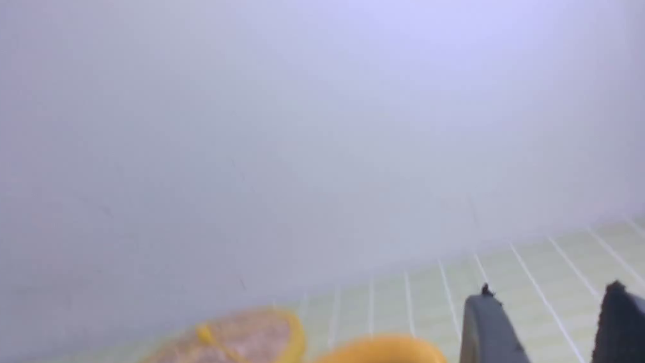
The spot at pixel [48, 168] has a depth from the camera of 786mm.
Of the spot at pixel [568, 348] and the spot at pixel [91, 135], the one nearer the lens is the spot at pixel [568, 348].
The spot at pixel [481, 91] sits 728mm from the camera.
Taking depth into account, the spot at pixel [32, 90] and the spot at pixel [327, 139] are 386mm apart.
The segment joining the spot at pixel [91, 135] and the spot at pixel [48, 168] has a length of 81mm.
